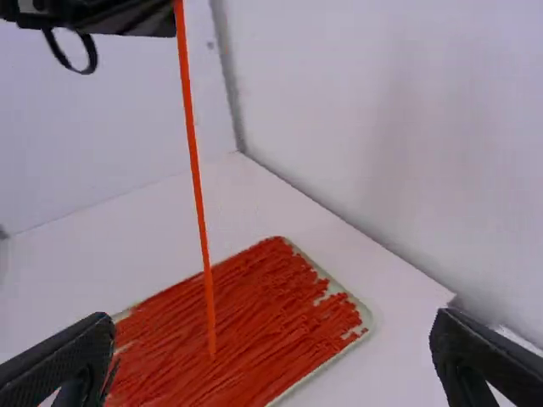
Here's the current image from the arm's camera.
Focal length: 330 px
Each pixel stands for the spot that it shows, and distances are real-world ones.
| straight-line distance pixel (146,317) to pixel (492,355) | 20.7 in |
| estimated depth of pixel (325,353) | 17.0 in |
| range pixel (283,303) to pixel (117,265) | 13.3 in |
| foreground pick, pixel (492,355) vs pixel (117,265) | pixel (492,355) |
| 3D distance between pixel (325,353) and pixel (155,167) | 25.7 in |
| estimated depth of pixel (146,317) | 20.3 in |
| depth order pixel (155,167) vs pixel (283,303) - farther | pixel (155,167) |
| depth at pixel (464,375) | 3.2 in |
